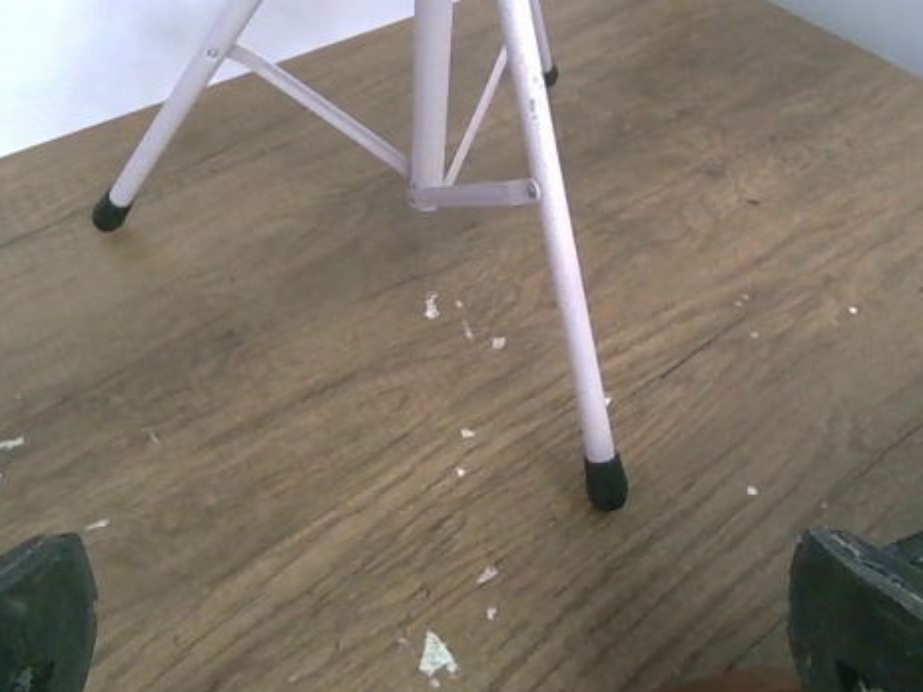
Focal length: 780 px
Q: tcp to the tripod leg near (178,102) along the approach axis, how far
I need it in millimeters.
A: 356 millimetres
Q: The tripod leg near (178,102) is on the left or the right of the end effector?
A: left
